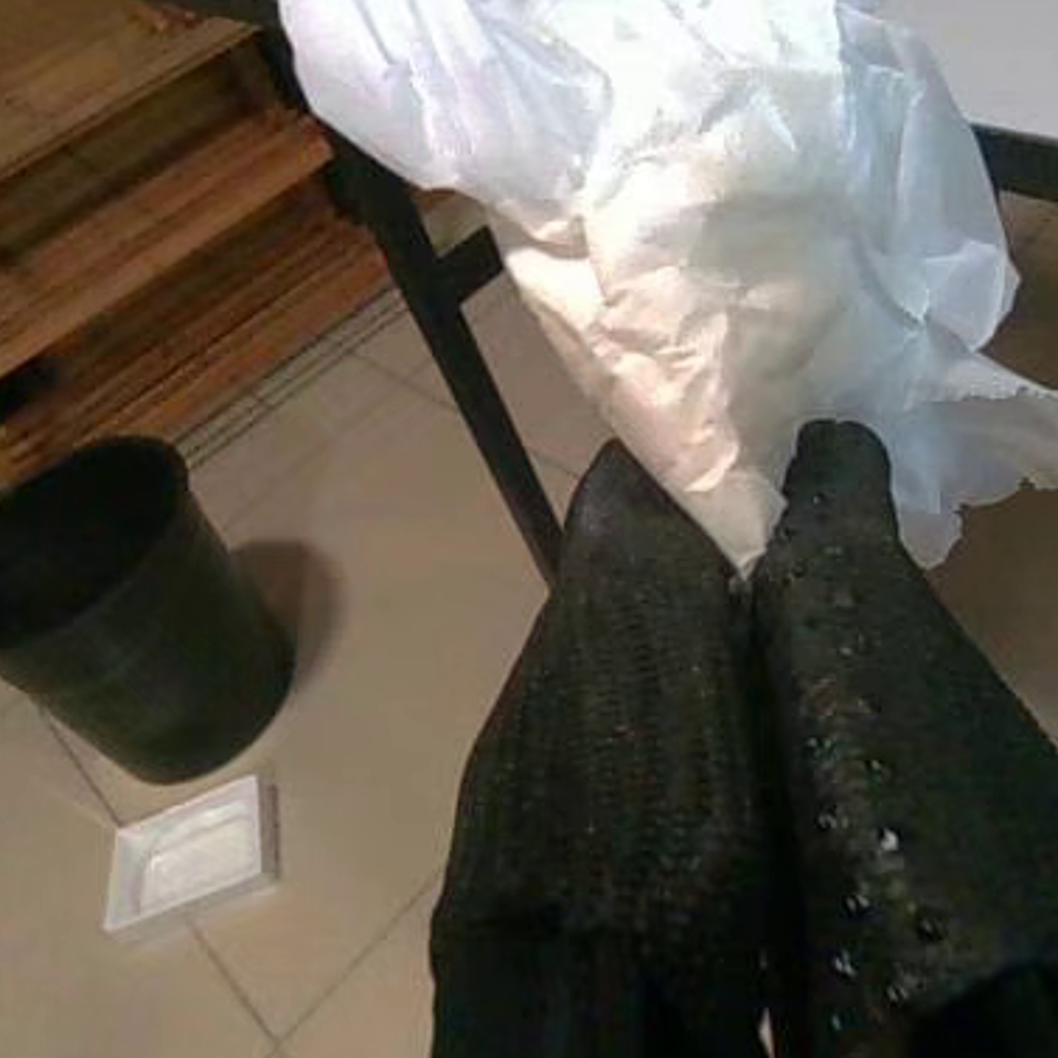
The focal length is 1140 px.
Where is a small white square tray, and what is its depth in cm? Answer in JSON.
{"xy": [195, 854], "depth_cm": 98.2}
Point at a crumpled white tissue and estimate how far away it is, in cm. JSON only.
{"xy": [666, 209], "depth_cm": 8.0}
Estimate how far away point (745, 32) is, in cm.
8.5
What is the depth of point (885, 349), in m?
0.09
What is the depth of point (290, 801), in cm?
102.1
